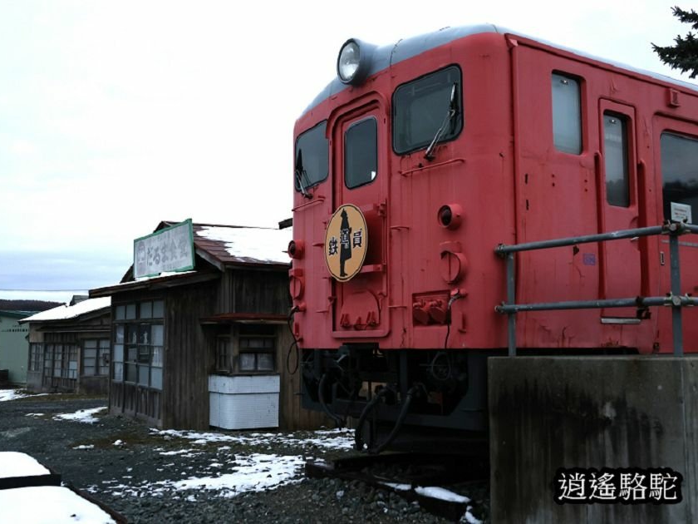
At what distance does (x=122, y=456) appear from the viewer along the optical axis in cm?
1022

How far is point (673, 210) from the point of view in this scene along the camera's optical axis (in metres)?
6.22

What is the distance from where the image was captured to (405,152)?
19.6ft

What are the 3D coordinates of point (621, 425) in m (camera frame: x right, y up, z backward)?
(1.66, -1.00, -4.24)

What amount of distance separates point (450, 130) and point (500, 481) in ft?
8.81

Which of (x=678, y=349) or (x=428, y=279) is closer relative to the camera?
(x=678, y=349)

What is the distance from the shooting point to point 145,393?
49.1 feet

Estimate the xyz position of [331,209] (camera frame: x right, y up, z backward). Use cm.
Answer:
(-17, 52, -681)

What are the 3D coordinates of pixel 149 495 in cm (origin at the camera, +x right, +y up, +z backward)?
(-208, -243, -724)

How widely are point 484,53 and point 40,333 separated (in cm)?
2936

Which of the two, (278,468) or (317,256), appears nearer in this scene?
(317,256)

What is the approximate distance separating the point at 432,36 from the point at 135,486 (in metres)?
5.78

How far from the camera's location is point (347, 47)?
6.52 m

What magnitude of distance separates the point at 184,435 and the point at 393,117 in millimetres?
8398

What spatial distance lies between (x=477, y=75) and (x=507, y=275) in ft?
5.22

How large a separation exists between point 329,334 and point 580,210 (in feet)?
8.28

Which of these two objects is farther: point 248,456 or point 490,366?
point 248,456

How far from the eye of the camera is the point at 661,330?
5.77 metres

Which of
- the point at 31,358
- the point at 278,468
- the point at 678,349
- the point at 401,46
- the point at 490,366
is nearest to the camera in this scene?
the point at 678,349

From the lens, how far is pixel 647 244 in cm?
588

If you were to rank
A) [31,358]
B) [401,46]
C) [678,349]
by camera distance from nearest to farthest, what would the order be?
[678,349] → [401,46] → [31,358]

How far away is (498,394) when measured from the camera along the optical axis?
492 centimetres

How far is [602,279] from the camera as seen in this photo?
557 cm
